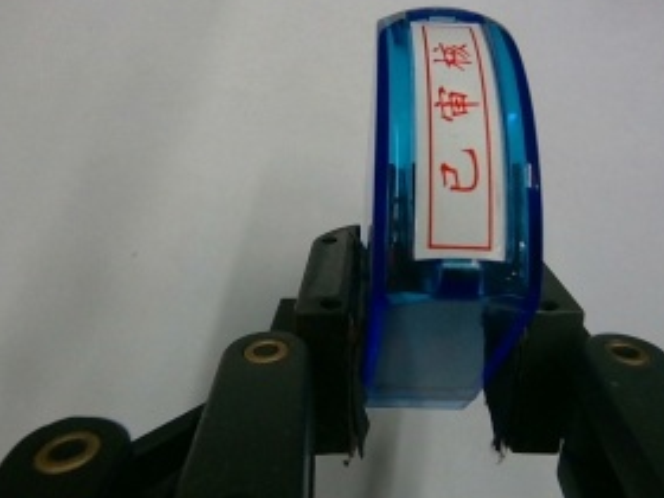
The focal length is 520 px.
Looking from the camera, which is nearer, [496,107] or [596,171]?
[496,107]

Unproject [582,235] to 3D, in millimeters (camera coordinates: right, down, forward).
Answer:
(82, -4, 163)

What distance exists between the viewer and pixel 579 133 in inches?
7.14

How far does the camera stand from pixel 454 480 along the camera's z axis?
12.8 centimetres

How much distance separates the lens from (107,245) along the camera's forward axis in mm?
151

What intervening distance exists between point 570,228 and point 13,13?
0.208 meters

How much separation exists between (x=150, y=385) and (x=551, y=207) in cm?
13.3

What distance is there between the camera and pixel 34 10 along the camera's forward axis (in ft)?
0.628

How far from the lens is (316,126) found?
0.575ft

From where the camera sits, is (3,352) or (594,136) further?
(594,136)

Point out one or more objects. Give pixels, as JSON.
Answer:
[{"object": "small blue stamp", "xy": [454, 207]}]

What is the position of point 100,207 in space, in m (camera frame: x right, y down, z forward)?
(-0.068, -0.012, 0.157)

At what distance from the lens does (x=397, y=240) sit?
0.063 meters

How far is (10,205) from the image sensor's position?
155mm

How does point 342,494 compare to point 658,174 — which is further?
point 658,174

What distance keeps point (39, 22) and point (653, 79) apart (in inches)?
9.12

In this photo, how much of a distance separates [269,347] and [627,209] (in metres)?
0.147

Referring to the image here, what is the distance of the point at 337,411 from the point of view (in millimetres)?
81
